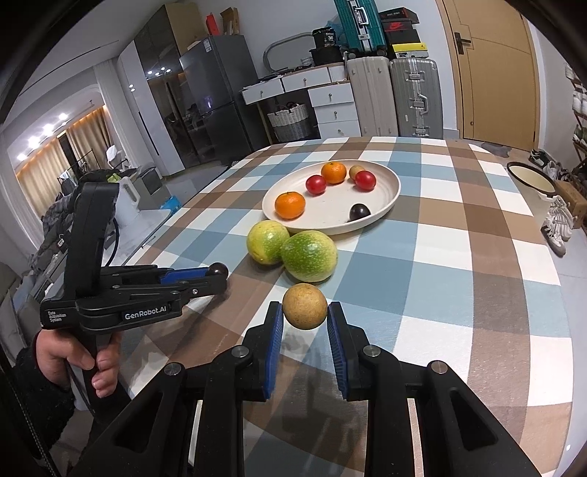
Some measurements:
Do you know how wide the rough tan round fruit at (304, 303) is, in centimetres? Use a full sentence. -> The rough tan round fruit at (304, 303) is approximately 2.4 centimetres in width.
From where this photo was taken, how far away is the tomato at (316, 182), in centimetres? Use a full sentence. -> The distance from the camera to the tomato at (316, 182) comes out to 32.9 centimetres.
